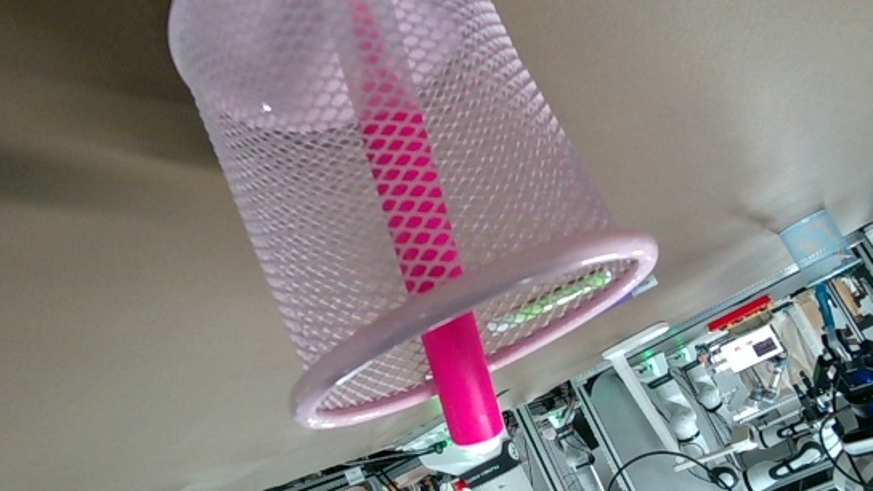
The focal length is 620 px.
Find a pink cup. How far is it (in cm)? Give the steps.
Location: (522, 190)
Endpoints: (233, 193), (539, 90)
Size in the image = √((539 − 233)² + (193 − 90)²) = 323 px
Real size ≈ 6.7 cm
Distance from the camera = focal length × real size ÷ size in the image = 620 × 6.7 ÷ 323 = 12.9 cm
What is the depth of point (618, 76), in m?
0.265
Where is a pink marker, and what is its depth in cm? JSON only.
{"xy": [411, 220], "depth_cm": 11.4}
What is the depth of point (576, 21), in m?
0.216
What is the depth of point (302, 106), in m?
0.121
